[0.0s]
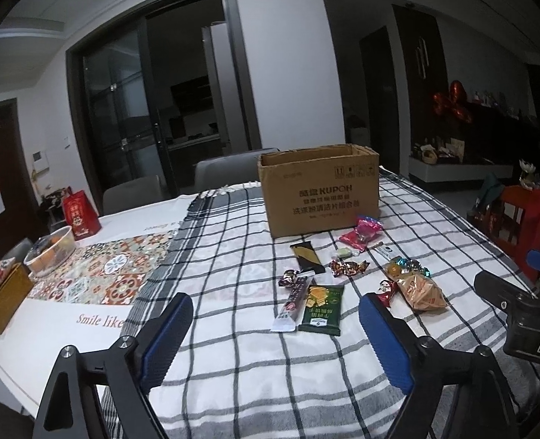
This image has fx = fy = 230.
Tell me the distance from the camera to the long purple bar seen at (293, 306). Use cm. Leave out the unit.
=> 28.6
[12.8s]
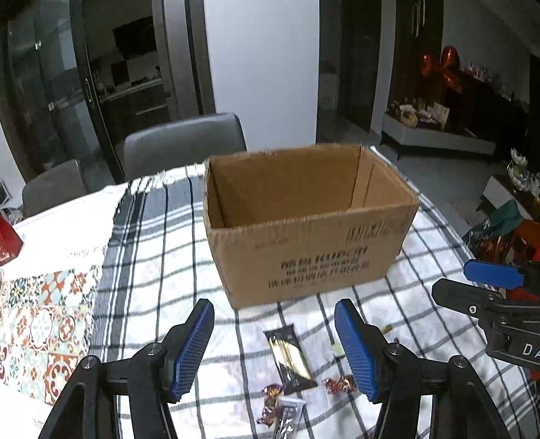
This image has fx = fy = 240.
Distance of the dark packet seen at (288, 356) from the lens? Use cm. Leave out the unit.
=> 25.4
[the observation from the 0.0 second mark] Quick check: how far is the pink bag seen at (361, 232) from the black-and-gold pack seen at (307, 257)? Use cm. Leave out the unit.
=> 11.8
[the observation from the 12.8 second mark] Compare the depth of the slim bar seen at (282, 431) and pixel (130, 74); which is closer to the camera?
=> slim bar seen at (282, 431)
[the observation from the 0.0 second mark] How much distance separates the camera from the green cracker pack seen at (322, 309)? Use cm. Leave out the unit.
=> 27.7
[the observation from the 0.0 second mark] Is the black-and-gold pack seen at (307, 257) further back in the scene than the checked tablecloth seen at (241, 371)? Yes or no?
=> yes
